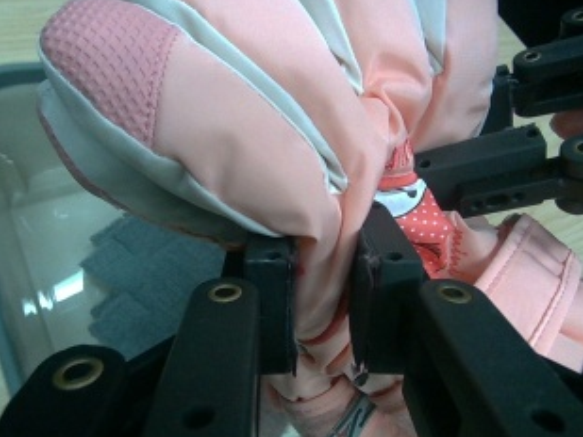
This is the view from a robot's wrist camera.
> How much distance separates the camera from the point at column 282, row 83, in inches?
I'd estimate 2.9 in.
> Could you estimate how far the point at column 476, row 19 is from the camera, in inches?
It's roughly 3.4 in from the lens.
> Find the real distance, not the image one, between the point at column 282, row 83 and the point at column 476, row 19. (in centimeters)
That's roughly 4.7 cm.
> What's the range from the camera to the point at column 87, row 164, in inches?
Depth: 3.0 in.
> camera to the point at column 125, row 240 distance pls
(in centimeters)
It's 25.2 cm away.
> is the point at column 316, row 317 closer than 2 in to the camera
nope
